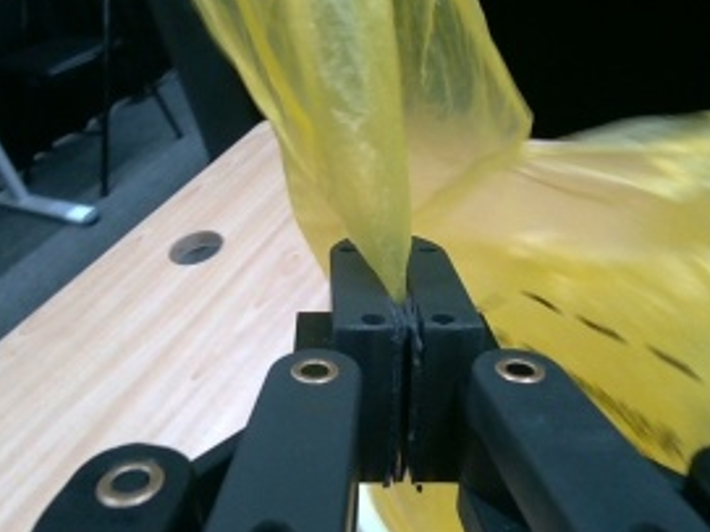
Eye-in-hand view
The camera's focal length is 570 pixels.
- Find the real distance, not the image one, between point 111,145 and point 234,423.
- 2.07 m.
- Depth estimate for point 48,153, please.
- 2.13 m.
- Is point 85,82 or is point 121,226 the farther one from the camera?
- Point 85,82.
- Is point 189,368 out past 0.3 m from the camera? Yes or no?
- Yes.
- For this image, determine the depth of point 61,93.
- 2.04 m.
